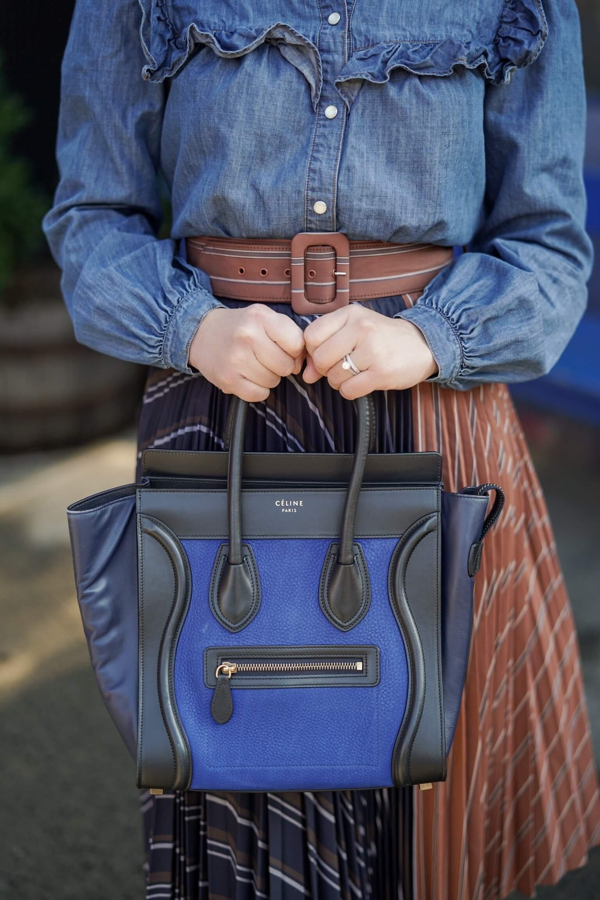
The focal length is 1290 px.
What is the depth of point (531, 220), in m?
1.189
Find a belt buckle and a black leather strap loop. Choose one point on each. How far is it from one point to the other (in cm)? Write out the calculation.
Belt buckle: at (338, 272), depth ≈ 112.0 cm
Black leather strap loop: at (355, 480), depth ≈ 104.8 cm
Gap in the image plane ≈ 17.9 cm
Depth gap = 112.0 − 104.8 = 7.2 cm
Straight-line distance = √(gap in the image plane² + depth gap²) = √(17.9² + 7.2²) = 19.3 cm
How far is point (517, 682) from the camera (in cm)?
128.7
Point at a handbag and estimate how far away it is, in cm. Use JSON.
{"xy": [283, 614], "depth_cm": 106.7}
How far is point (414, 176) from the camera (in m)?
1.113
